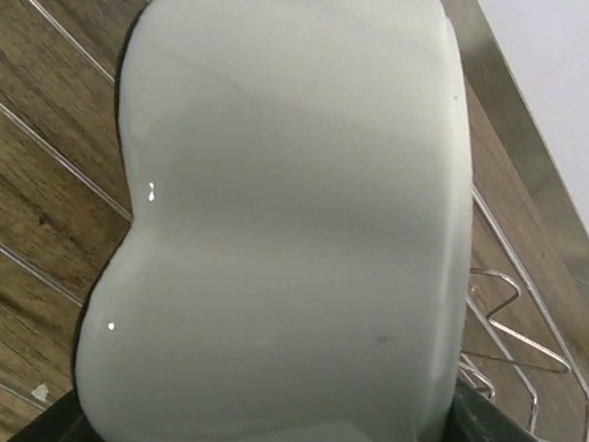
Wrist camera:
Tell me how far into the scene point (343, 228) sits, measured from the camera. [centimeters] 7.2 centimeters
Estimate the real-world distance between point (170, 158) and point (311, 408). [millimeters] 39 millimeters
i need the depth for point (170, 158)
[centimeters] 6.6 centimeters
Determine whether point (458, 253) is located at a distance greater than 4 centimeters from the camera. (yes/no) yes
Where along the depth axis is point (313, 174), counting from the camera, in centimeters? 7.0 centimeters
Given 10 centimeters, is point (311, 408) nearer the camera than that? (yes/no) yes
